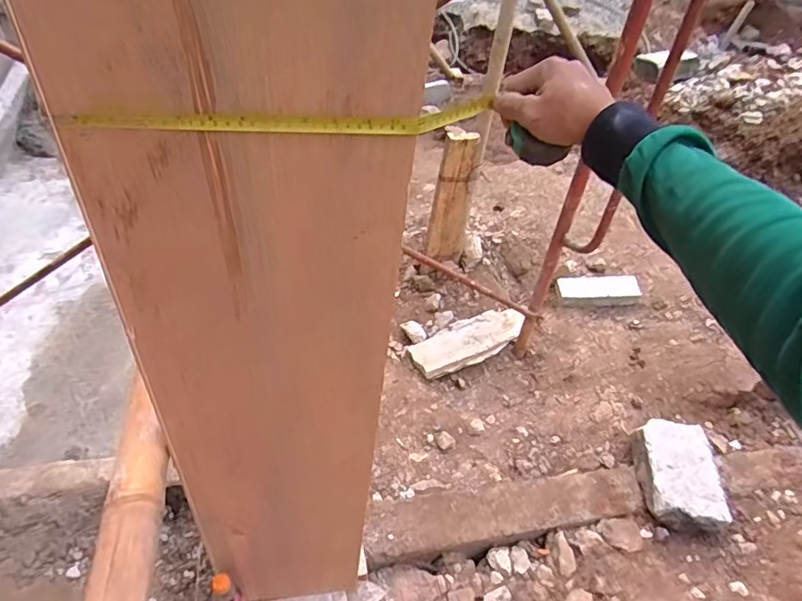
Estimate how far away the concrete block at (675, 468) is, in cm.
160.7
